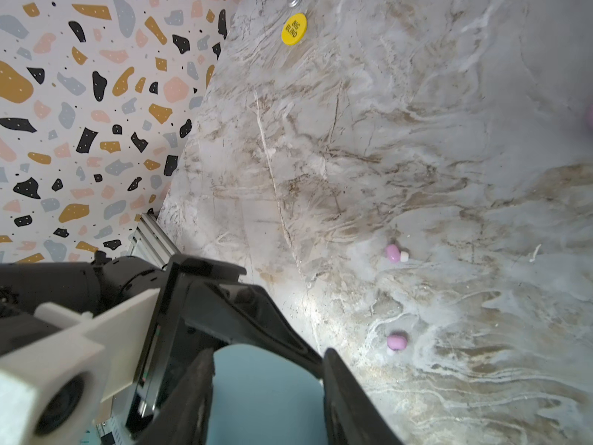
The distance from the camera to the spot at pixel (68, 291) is 15.4 cm.
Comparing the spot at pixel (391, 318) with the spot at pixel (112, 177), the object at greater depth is the spot at pixel (112, 177).
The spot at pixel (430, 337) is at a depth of 30.9 cm.
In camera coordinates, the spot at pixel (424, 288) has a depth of 31.7 cm.
